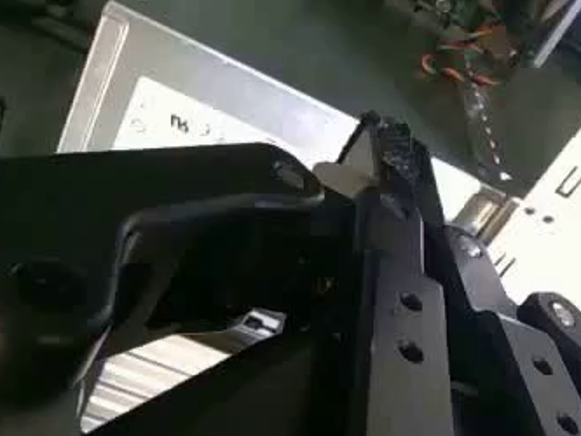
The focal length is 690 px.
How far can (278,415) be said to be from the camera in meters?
0.076

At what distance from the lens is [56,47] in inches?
14.54

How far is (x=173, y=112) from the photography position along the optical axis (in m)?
0.222

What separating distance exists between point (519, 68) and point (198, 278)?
209 millimetres

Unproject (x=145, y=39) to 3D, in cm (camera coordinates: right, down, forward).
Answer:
(-4.3, -5.3, 20.9)

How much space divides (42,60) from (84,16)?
0.032 meters

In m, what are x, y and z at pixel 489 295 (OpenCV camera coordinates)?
(0.032, 0.013, 0.110)

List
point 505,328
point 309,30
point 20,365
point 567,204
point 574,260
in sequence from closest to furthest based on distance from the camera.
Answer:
1. point 20,365
2. point 505,328
3. point 567,204
4. point 309,30
5. point 574,260

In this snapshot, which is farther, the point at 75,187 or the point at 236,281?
the point at 236,281

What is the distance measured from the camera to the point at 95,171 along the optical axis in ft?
0.301

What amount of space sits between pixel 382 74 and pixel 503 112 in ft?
0.163

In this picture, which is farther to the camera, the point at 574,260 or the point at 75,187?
the point at 574,260

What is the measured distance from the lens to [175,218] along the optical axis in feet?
0.300

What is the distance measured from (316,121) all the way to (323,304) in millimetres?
120

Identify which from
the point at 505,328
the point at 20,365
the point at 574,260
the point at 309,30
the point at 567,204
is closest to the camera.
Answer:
the point at 20,365

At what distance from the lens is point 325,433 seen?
76 mm

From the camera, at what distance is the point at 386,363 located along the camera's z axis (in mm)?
79

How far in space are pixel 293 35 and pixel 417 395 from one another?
0.633ft

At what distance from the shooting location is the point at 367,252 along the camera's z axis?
100 millimetres

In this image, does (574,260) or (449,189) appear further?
(574,260)

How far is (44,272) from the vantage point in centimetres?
7.4

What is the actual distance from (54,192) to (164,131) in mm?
144

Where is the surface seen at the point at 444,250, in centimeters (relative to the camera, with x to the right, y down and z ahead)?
(2.7, 0.6, 11.9)
